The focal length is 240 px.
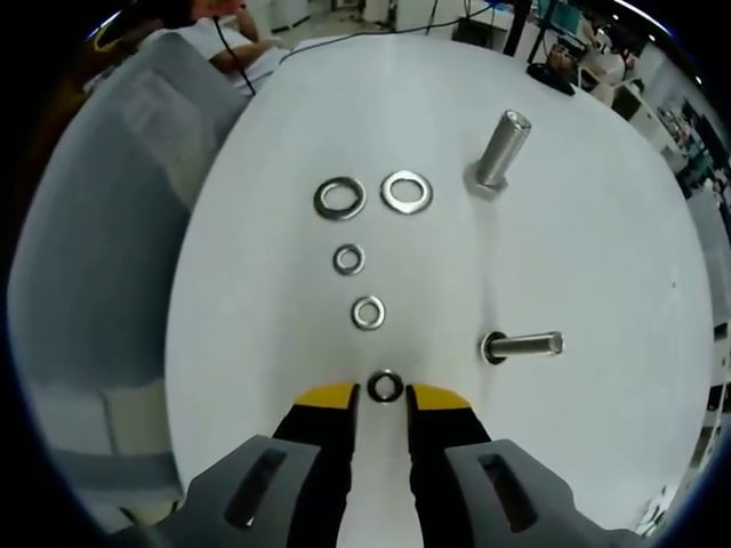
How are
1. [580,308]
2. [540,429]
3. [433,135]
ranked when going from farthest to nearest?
1. [433,135]
2. [580,308]
3. [540,429]

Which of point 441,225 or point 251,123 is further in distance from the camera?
point 251,123

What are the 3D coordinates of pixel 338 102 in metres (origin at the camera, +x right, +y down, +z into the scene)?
(-0.034, -0.172, 0.188)

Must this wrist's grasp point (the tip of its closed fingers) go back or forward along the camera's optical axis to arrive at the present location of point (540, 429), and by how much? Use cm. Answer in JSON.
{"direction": "back", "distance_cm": 1.8}

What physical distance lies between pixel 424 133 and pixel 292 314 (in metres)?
0.172

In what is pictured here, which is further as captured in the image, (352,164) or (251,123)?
(251,123)

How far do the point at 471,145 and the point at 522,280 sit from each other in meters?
0.119

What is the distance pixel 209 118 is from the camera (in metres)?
0.180

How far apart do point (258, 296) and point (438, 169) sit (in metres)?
0.150

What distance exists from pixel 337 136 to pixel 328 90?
88 millimetres

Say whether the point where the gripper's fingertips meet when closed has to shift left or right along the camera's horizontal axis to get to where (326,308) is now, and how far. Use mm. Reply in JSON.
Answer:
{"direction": "left", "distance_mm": 30}

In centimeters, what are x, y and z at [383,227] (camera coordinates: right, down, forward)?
(0.6, -3.2, 14.6)

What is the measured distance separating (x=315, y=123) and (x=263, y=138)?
5.0 centimetres

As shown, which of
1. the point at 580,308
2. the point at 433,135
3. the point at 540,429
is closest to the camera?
the point at 540,429

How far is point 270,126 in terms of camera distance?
7.12 inches

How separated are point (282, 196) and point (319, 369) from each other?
11.6 centimetres

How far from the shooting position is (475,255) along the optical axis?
0.462 ft

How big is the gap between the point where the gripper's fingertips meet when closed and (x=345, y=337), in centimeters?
3.6

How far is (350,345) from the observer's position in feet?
0.417

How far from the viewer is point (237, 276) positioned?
13.9cm

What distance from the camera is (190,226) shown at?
5.96 inches

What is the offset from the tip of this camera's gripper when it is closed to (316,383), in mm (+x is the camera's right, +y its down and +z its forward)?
(-35, -5, -4)

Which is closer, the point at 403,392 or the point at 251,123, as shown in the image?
the point at 403,392

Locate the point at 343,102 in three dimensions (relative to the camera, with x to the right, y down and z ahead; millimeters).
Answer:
(-29, -172, 188)

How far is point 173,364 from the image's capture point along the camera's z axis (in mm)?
121

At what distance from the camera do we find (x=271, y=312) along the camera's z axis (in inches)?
5.20

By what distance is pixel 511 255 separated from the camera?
14.1 cm
